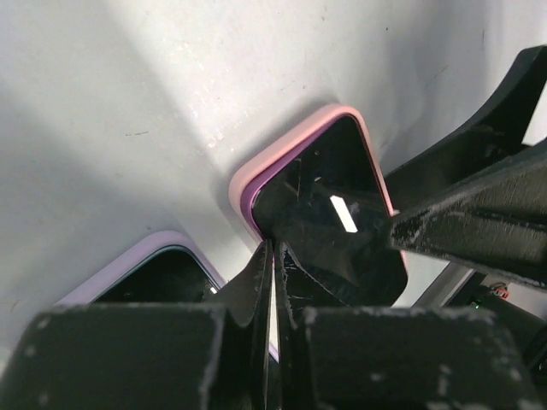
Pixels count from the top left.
### Find the distance between the spot at (248, 120) and the spot at (275, 260). (Unit: cm)
Approximately 6.2 cm.

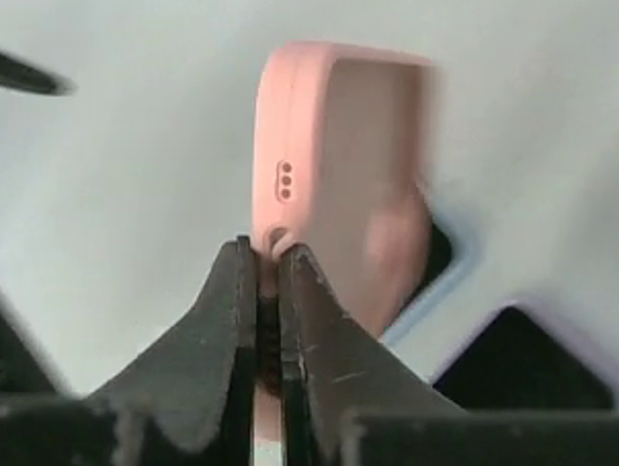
### Find the distance between the spot at (72, 134) and the spot at (93, 27). (Unit: cm)
Approximately 9.0 cm.

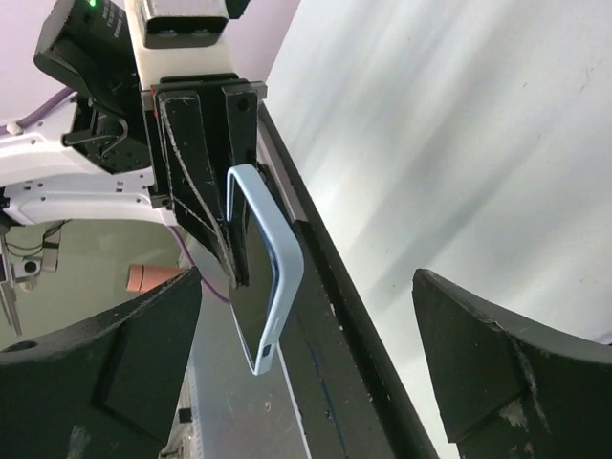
### Find the distance between the spot at (408, 173) and the spot at (374, 42). (Unit: cm)
Approximately 18.1 cm.

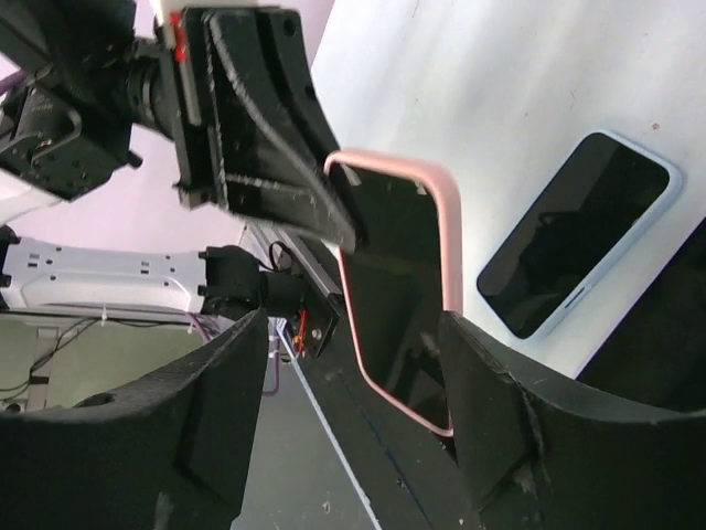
### Find the distance between the spot at (670, 150) and the spot at (478, 16). (Unit: cm)
Approximately 24.4 cm.

